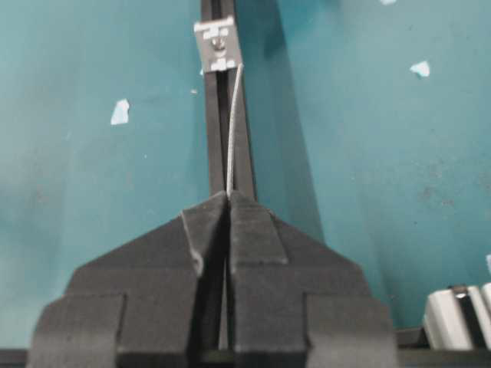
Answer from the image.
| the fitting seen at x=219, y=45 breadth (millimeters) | 20 |
